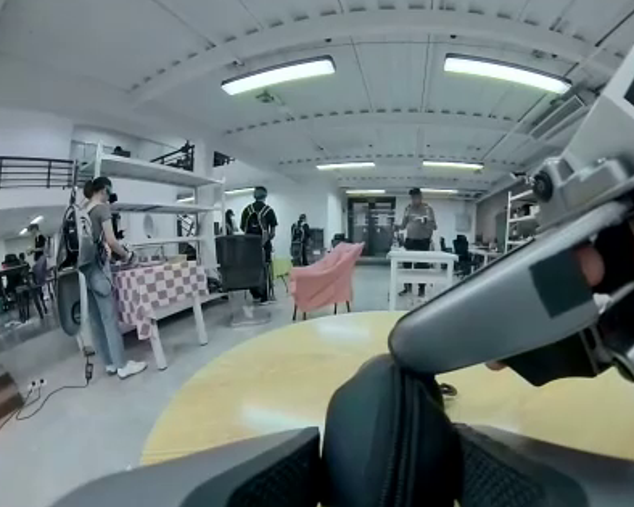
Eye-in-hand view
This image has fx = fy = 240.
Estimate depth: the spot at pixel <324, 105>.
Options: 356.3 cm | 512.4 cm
356.3 cm
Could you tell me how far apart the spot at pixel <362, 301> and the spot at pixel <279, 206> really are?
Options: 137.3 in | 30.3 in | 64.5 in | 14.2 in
137.3 in
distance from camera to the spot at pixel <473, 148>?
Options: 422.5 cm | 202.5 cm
422.5 cm
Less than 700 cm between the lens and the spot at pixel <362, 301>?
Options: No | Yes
Yes
